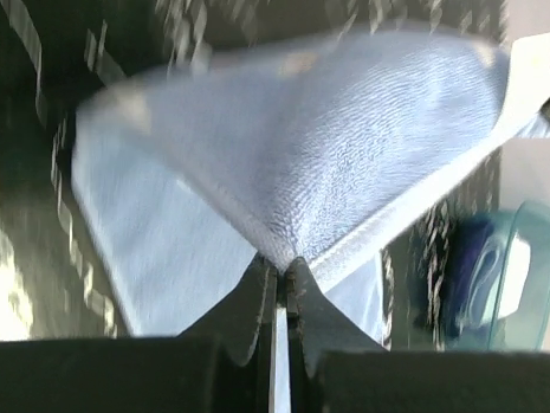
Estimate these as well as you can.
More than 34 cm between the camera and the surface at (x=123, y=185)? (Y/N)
N.
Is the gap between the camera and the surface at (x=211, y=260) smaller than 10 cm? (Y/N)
N.
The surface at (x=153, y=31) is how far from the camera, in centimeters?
22.9 cm.
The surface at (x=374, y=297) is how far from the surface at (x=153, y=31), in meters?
0.326 m.
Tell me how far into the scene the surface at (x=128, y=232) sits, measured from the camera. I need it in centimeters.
23.5 cm.
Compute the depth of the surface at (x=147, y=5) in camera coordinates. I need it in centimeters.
22.4 cm.
